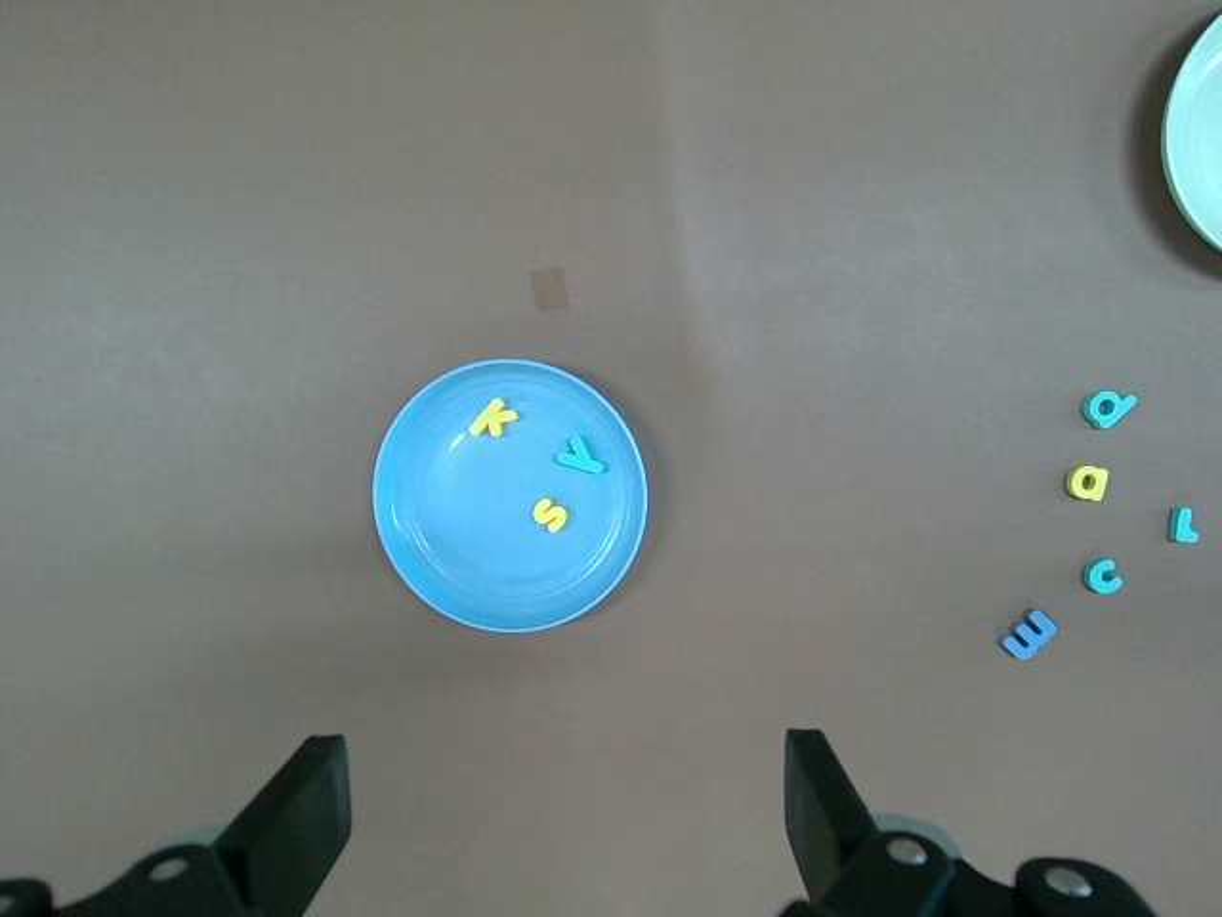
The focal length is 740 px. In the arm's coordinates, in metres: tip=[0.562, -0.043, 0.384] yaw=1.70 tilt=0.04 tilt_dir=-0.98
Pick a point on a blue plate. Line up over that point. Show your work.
Blue plate: pixel (459, 545)
Where the gripper would land: (622, 496)
Gap right in the picture ≈ -0.123 m
Gap up in the picture ≈ -0.036 m
Picture right, in the arm's axes = (cos(yaw), sin(yaw)) = (cos(1.70), sin(1.70)) = (-0.129, 0.992)
Picture up, in the arm's axes = (-sin(yaw), cos(yaw)) = (-0.992, -0.129)
Move = gap right · picture right + gap up · picture up = -0.123 · (-0.129, 0.992) + (-0.036) · (-0.992, -0.129) = (0.052, -0.117) m
Goal = tip + move = (0.562, -0.043) + (0.052, -0.117) = (0.614, -0.160) m
Length of the move = √(0.052² + (-0.117)²) = 0.128 m
Lined up already (within 0.02 m)? 0.128 ≥ 0.02, so no
